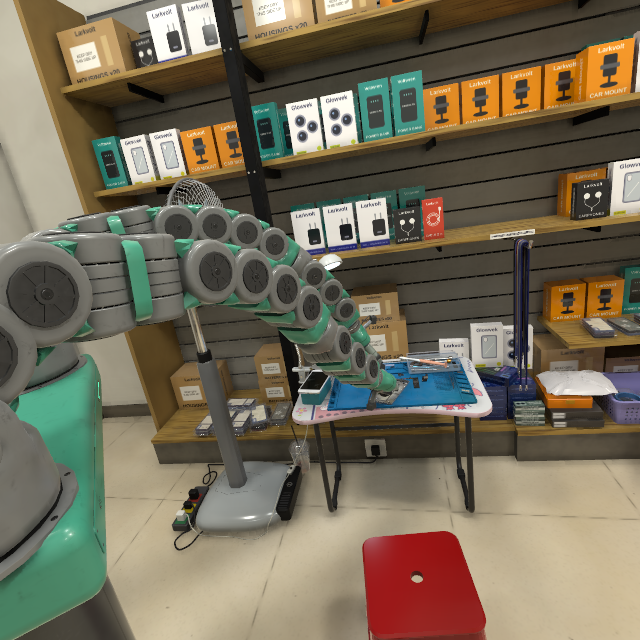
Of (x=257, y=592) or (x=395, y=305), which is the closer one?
(x=257, y=592)

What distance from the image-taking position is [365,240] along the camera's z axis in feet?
5.064

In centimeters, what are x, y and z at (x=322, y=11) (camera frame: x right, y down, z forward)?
(0.8, -104.0, 130.1)

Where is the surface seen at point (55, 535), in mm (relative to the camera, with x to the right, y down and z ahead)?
(-221, 180, 323)

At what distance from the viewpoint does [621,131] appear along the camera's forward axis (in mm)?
1476

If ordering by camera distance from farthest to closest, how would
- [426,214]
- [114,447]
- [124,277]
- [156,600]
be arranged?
[114,447] → [426,214] → [156,600] → [124,277]

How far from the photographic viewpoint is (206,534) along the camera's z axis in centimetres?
139.5

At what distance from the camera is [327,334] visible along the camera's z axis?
2.494 ft

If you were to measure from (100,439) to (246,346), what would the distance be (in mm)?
1496

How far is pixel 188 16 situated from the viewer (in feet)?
4.536

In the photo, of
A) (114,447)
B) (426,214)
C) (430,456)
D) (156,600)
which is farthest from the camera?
(114,447)

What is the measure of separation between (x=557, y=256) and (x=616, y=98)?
0.620 m

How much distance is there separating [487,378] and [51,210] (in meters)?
2.226

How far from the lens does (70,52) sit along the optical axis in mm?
1464

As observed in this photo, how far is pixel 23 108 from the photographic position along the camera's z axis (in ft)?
5.971

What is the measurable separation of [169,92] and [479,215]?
1433mm

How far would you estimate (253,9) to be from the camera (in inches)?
52.28

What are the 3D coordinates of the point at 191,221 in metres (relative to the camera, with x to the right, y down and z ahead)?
(-0.265, -0.203, 0.797)

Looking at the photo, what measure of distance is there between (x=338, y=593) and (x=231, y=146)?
155.9cm

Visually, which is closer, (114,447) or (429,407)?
(429,407)

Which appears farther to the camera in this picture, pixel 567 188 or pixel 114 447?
pixel 114 447

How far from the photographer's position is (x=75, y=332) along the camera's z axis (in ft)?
1.237

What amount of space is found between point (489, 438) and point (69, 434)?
4.815 ft
